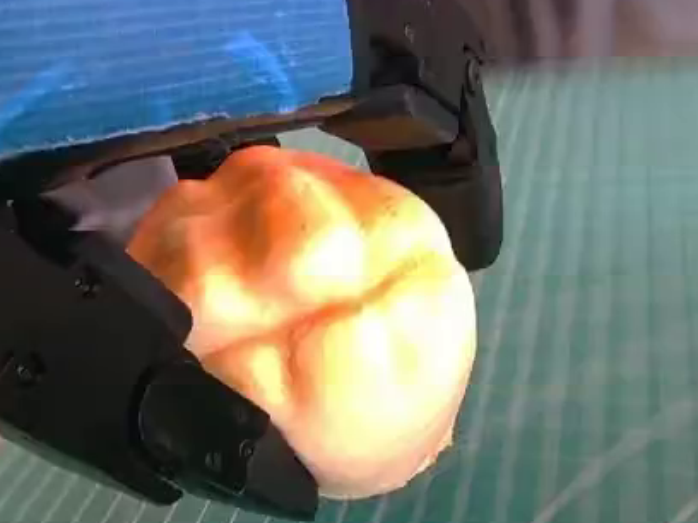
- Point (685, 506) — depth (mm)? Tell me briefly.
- The estimated depth of point (685, 506) from the camera is 146 mm.
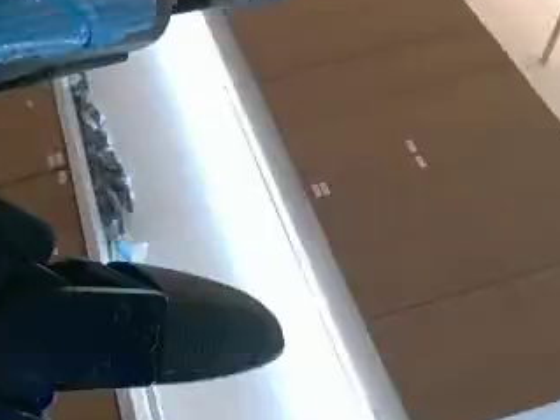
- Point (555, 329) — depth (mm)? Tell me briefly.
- The estimated depth of point (555, 329) from the camera is 1846 mm.
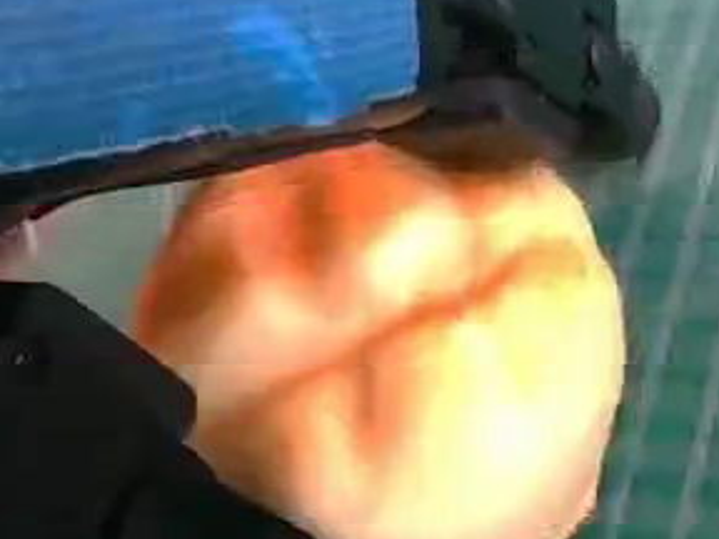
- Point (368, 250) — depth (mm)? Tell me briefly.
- The estimated depth of point (368, 250) from the camera is 115 mm.
